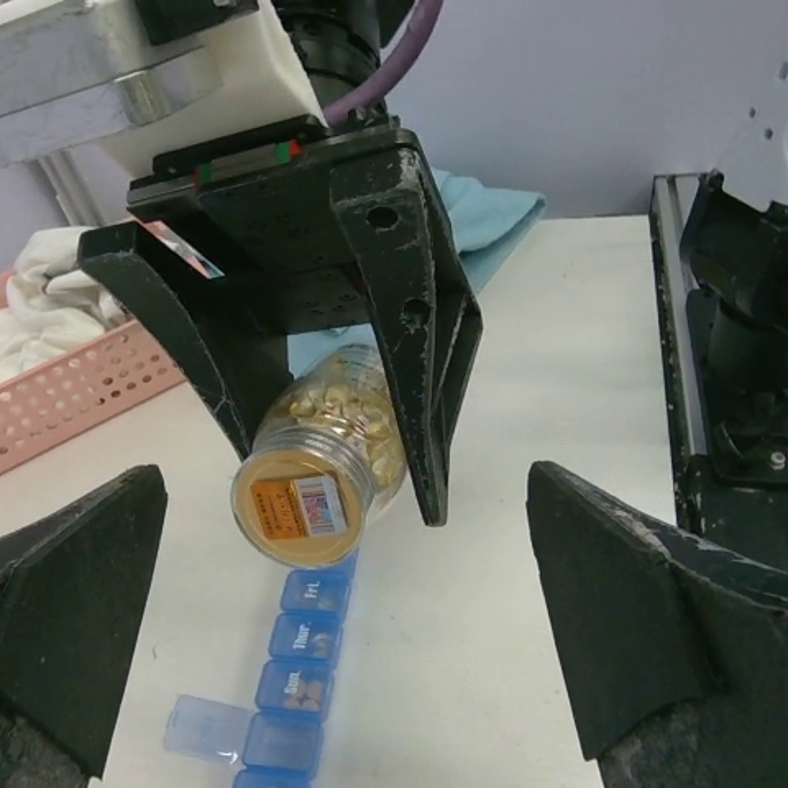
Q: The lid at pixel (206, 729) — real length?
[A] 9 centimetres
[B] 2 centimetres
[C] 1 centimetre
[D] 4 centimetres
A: D
